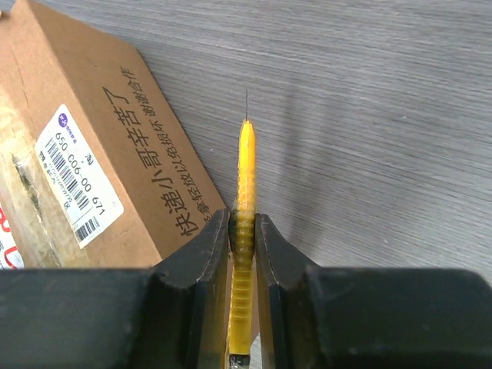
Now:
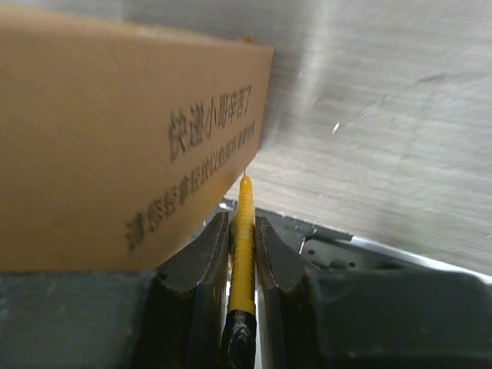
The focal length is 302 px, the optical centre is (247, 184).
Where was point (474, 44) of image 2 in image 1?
out of view
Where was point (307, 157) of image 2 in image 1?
out of view
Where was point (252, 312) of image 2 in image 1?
moved
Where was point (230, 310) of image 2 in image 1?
moved
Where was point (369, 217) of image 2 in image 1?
out of view
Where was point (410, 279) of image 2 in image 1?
on the gripper
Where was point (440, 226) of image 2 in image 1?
out of view
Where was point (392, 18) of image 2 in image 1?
out of view
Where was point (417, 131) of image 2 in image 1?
out of view
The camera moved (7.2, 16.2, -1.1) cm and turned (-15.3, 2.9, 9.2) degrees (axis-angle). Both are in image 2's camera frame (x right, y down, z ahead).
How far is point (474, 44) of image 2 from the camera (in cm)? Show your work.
Match in image 1: out of view, so can't triangulate
Estimated depth ≈ 20.9 cm
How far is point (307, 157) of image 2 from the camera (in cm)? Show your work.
Match in image 1: out of view, so can't triangulate
Estimated depth ≈ 27.6 cm
